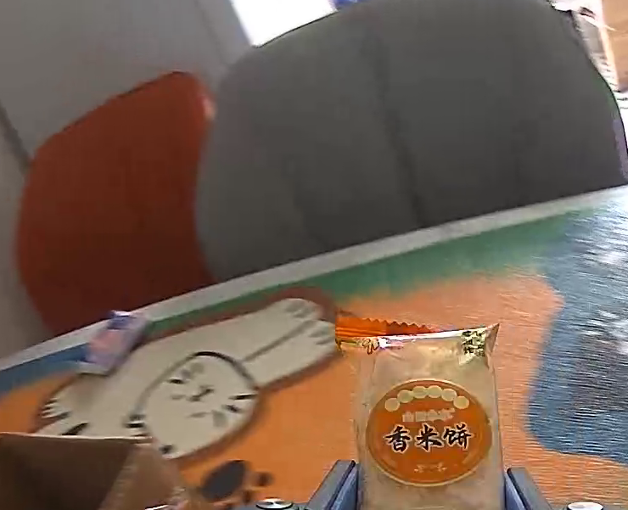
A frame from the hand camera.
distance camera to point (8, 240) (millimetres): 1107
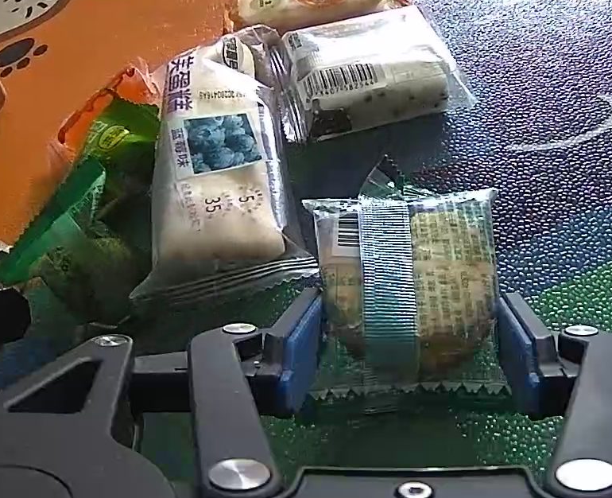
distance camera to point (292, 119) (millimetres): 237
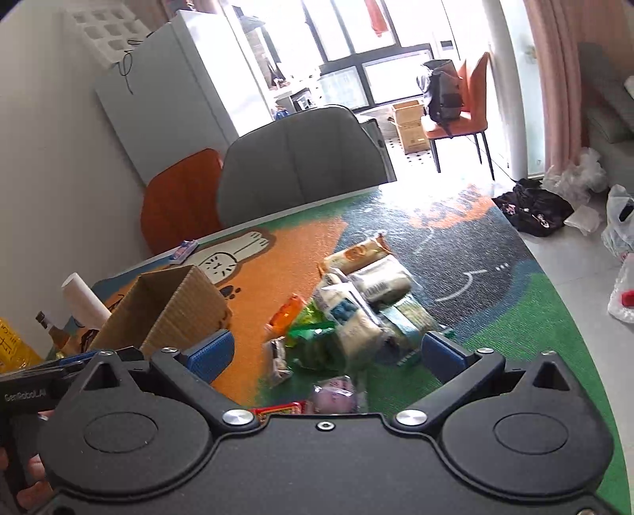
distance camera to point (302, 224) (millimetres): 564
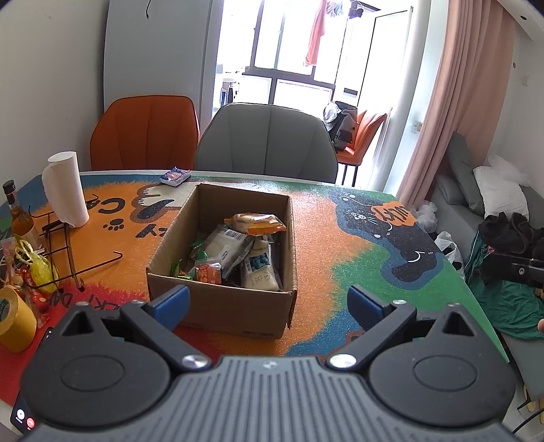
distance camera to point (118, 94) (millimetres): 858
